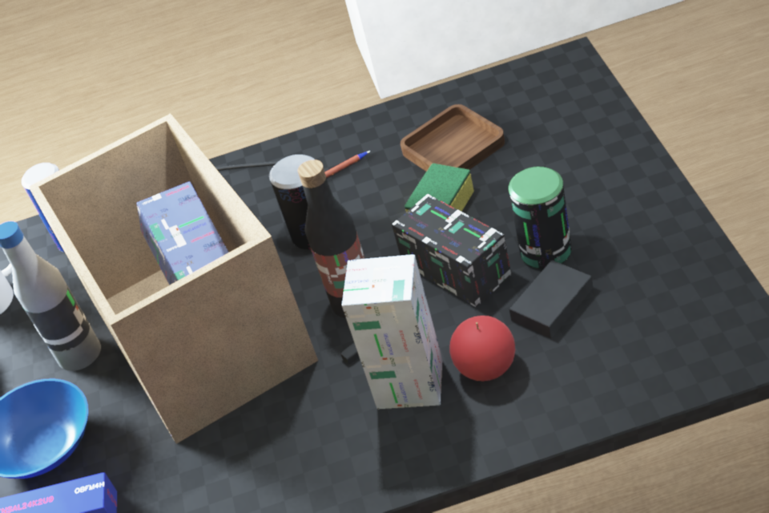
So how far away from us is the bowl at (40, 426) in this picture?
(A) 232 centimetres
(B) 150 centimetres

B

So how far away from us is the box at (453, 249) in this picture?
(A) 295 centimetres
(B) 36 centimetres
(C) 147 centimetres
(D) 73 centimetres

C

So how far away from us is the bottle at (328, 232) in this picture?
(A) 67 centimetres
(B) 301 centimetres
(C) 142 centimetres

C

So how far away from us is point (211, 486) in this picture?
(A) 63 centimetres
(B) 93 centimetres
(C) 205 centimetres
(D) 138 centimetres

D

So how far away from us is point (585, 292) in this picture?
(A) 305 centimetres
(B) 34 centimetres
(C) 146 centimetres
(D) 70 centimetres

C

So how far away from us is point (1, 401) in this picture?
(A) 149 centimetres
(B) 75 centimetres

A

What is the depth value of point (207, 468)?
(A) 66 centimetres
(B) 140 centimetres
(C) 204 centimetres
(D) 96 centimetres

B

